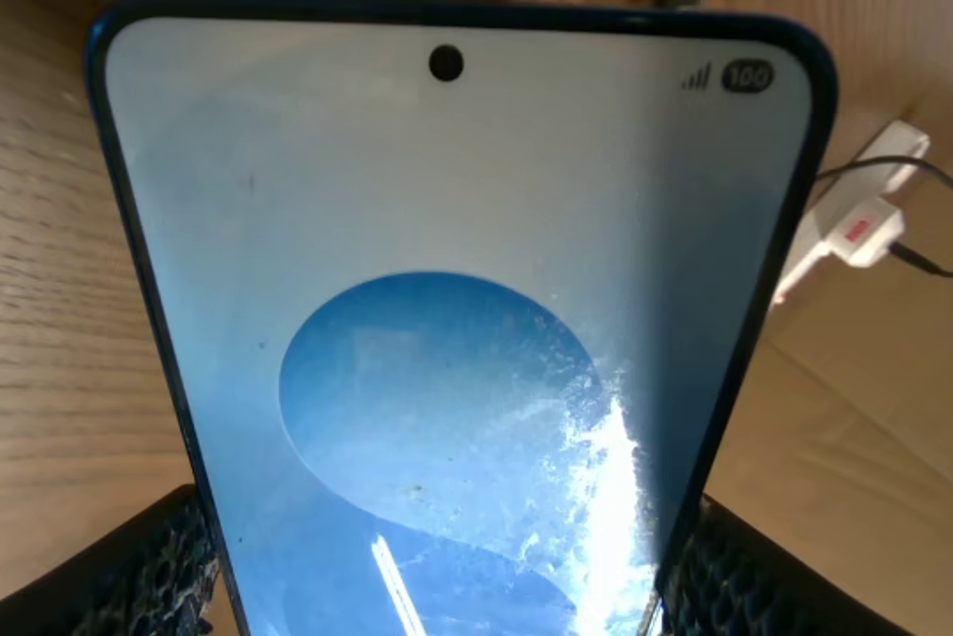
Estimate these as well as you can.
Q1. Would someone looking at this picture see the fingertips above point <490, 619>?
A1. yes

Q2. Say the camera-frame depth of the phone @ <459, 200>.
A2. ~6.3 cm

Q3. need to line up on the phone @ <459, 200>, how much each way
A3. 0.2 cm right; 5.6 cm up

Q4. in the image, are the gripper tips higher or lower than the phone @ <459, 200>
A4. lower

